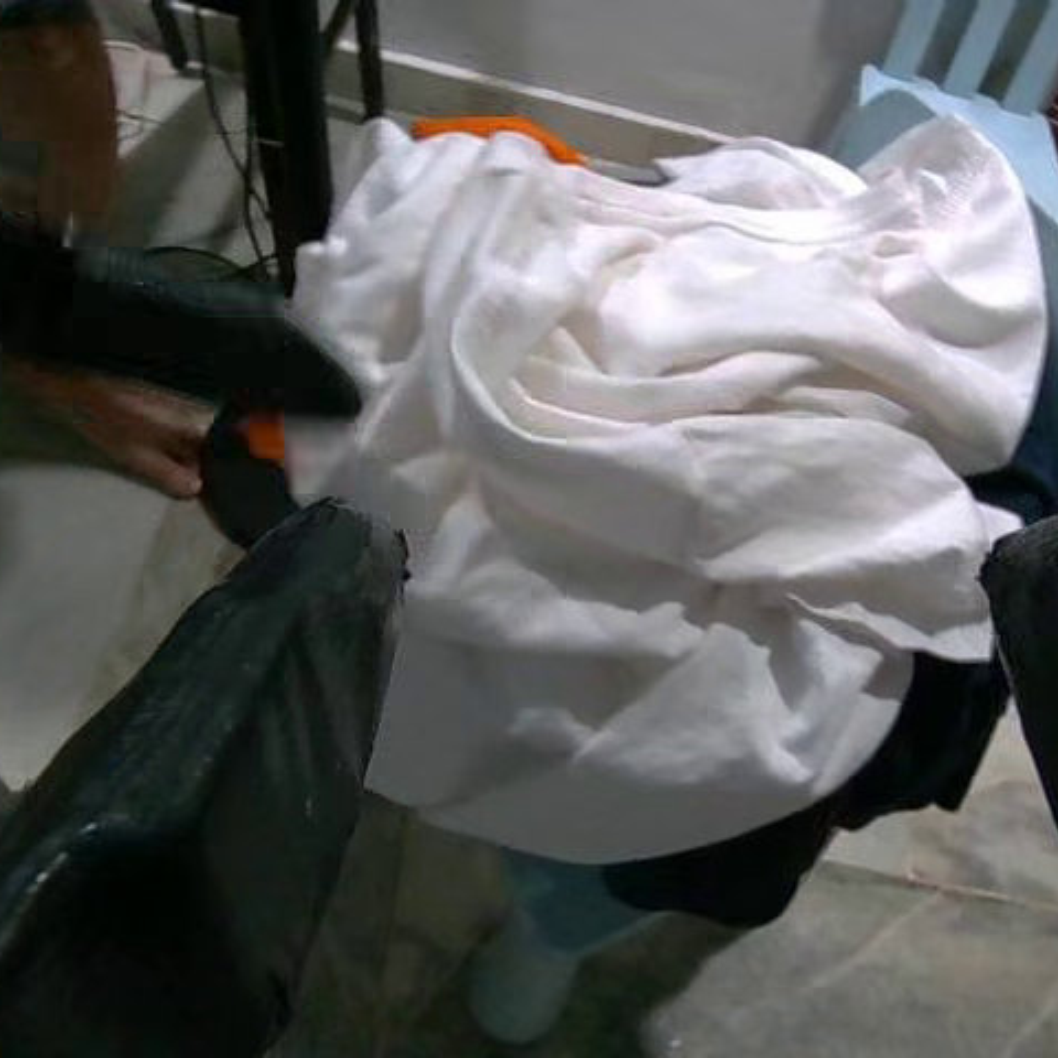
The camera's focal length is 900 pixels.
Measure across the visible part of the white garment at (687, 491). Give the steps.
Actual size ~ 21.2 cm
Edge pixels: (334, 493), (967, 490)
Apparent size = sqrt((967 - 334)**2 + (493 - 490)**2) = 633 px
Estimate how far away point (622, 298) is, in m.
0.30
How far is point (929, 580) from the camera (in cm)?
28.8
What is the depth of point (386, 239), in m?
0.32
